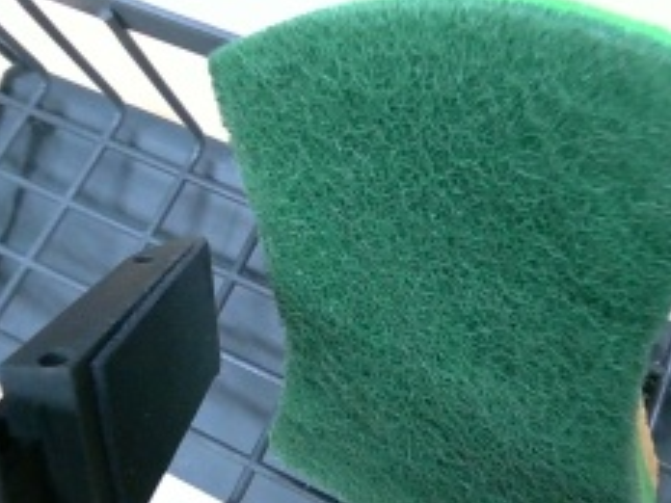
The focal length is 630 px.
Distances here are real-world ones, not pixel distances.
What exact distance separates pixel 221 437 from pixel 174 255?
10.7 cm

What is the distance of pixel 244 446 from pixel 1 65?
0.592ft

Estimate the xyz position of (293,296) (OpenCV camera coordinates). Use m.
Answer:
(-0.007, 0.007, 0.106)

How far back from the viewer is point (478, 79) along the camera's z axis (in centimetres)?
7.8

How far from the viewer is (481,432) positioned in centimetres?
10.2

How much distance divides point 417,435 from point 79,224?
0.133 m

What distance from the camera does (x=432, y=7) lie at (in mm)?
77

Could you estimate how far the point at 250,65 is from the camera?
8.9cm

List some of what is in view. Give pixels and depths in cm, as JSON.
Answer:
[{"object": "green scouring sponge", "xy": [493, 264], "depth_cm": 8.9}]

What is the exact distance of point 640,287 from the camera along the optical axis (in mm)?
81

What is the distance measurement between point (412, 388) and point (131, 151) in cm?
12.0

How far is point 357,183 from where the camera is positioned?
0.301 feet

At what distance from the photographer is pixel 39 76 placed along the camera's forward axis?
0.668ft

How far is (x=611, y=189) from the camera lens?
7.7 cm

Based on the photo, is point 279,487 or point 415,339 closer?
point 415,339

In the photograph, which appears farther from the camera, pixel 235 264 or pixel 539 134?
pixel 235 264

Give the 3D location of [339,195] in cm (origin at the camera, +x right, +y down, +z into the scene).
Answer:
(0.1, -0.8, 9.4)

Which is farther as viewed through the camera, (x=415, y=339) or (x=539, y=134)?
(x=415, y=339)
